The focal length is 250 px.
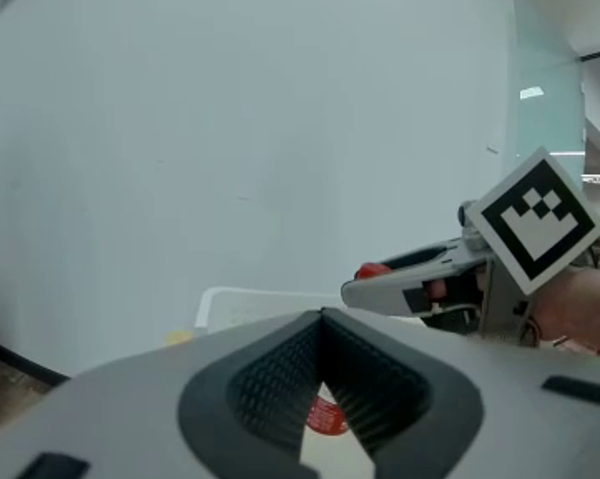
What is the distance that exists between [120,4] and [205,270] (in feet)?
3.13

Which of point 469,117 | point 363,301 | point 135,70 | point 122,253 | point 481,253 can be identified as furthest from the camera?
point 469,117

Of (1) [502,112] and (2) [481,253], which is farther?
(1) [502,112]

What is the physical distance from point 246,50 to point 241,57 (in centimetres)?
2.8

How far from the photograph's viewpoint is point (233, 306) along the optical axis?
1.081ft

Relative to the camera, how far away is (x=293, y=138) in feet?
2.46

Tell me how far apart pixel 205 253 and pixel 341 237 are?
1.499ft

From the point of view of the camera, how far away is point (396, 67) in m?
0.74

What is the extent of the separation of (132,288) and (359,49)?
1.14m

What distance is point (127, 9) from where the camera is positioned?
0.52 metres

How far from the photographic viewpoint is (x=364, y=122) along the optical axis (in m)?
0.78

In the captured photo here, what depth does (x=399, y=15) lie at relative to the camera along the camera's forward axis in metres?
0.68

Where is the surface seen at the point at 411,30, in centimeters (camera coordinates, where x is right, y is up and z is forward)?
(43.1, 79.8, 70.1)

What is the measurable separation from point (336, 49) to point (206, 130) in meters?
0.52

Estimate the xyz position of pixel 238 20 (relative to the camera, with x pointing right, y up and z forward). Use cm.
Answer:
(-21.7, 68.7, 60.6)

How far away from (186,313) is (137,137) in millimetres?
597

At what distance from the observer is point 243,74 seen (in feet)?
2.18

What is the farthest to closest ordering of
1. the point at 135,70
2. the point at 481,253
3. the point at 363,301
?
the point at 135,70 > the point at 363,301 > the point at 481,253

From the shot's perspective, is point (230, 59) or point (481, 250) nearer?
point (481, 250)

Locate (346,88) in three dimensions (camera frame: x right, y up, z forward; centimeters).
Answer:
(15.4, 50.3, 73.2)

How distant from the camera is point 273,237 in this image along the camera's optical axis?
82.4cm

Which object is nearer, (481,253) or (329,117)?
(481,253)

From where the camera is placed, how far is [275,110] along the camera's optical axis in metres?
0.71
